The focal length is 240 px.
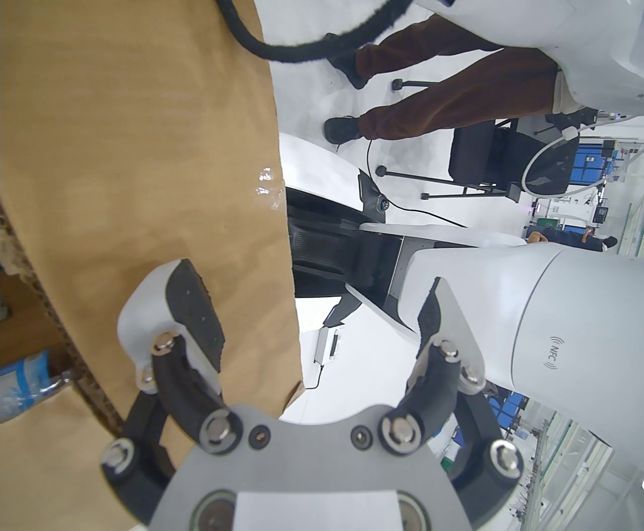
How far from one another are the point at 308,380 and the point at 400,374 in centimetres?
112.4

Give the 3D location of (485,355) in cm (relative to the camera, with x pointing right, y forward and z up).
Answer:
(23.8, 31.8, -11.9)

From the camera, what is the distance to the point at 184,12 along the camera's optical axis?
0.09 metres

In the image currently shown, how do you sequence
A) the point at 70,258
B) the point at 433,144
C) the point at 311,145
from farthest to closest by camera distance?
the point at 433,144
the point at 311,145
the point at 70,258

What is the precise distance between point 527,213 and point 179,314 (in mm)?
5555

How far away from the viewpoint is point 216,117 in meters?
0.12

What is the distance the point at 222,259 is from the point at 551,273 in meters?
0.37

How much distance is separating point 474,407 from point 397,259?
69.4 cm

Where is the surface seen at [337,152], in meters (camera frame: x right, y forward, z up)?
(0.125, 1.138, 0.555)

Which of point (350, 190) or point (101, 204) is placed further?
point (350, 190)

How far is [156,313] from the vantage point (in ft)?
0.27

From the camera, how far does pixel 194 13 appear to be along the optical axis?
9.5cm

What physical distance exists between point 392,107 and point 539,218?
544.8 cm

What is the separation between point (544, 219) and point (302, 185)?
5.88 m

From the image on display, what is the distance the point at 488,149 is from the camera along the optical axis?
3.979ft

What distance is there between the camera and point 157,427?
74mm

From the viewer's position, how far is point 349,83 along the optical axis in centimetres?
105.7

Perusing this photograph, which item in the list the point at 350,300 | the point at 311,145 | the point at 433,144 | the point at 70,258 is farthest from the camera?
the point at 433,144

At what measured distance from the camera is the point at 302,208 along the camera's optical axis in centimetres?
74.9

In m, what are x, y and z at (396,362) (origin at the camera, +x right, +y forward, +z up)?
(0.734, 2.055, -0.809)

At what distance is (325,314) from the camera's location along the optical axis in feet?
2.85

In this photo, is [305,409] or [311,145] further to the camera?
[305,409]

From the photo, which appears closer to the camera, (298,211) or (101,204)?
(101,204)
